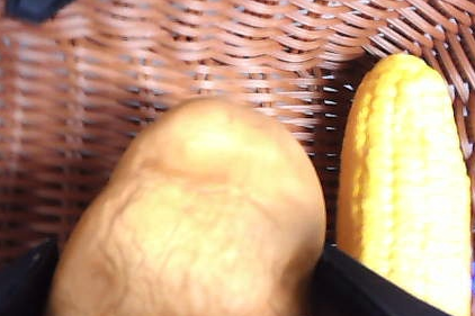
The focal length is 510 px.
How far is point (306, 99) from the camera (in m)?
0.209
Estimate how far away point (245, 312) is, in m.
0.098
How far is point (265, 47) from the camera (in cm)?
20.0
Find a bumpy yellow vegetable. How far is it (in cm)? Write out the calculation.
Pixel: (404, 184)
Edges: (340, 187), (468, 187)
Apparent size = 468 − 340 = 128 px
Actual size ≈ 4.4 cm
Depth = focal length × actual size / apparent size = 510 × 4.4 / 128 = 17.5 cm
